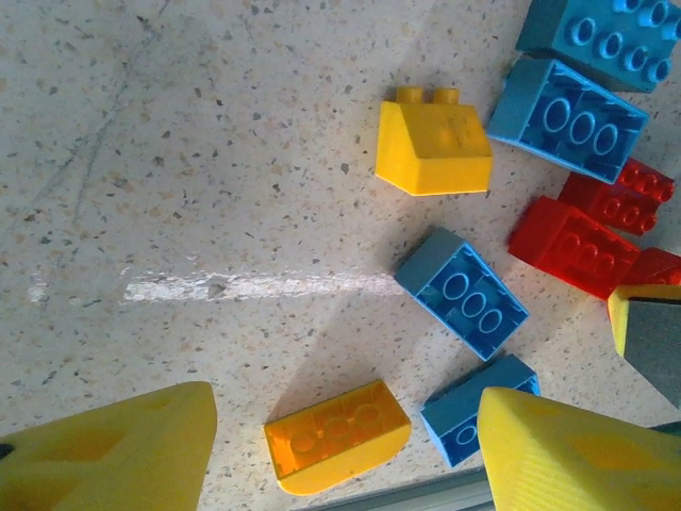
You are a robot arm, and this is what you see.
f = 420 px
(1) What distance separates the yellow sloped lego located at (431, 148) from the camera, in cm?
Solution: about 13.9cm
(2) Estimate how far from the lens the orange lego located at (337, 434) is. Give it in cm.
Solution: about 18.9cm
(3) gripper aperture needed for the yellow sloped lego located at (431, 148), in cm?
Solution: about 4.1cm
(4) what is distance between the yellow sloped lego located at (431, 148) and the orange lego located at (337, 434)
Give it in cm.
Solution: about 13.2cm
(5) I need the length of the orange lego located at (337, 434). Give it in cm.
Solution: about 6.4cm
